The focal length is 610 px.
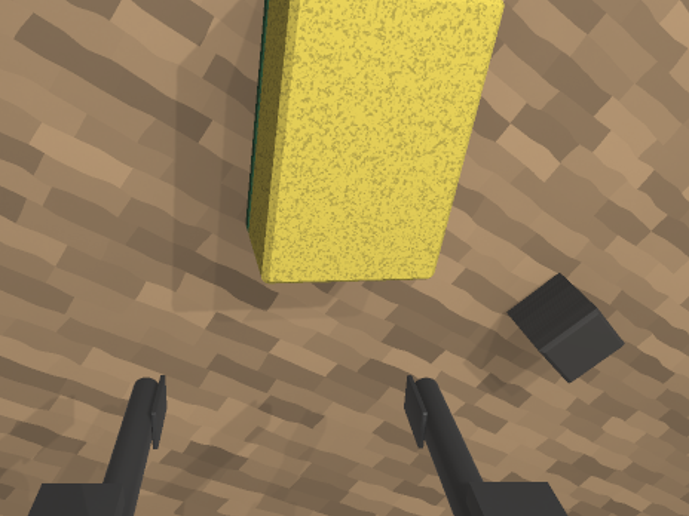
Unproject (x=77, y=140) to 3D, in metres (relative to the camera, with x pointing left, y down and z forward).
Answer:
(0.082, -0.036, 0.176)

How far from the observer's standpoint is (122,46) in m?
0.17

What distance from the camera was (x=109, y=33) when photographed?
16.3cm

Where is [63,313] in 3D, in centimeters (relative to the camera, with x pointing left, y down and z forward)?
(10.0, 2.0, 20.8)

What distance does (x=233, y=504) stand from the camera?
288 millimetres

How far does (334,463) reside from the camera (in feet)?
0.96

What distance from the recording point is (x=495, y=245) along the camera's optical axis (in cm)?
24.6

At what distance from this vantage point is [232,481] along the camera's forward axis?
0.916 feet

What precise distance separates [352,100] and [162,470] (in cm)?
18.9

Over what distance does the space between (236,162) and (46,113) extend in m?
0.06

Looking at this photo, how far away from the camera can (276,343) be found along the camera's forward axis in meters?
0.24

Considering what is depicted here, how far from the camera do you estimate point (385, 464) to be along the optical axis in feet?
0.99
